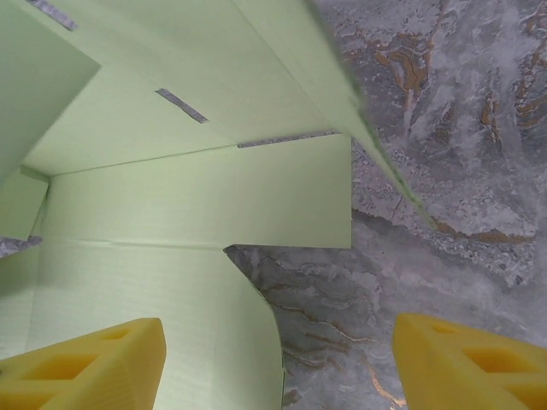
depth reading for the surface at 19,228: 18.3 cm
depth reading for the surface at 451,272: 13.5 cm
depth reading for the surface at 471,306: 13.1 cm
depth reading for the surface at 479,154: 13.6 cm
